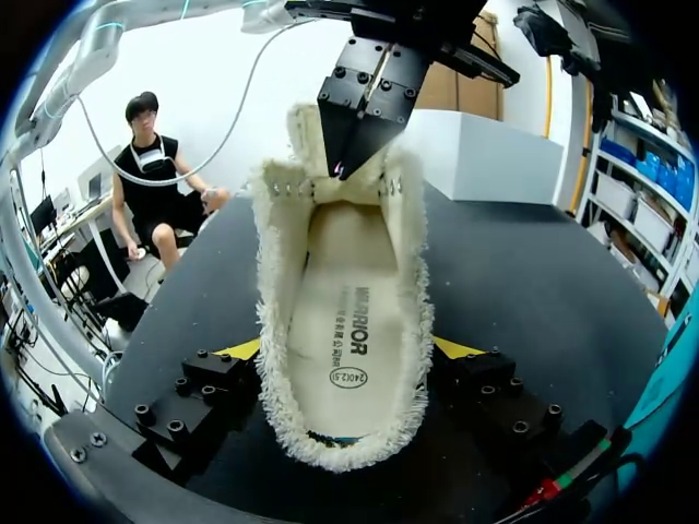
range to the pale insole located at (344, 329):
4.7 in
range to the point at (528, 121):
40.0 in
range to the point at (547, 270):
7.4 in
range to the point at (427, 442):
3.3 in
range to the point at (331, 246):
6.5 in
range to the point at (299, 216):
6.1 in
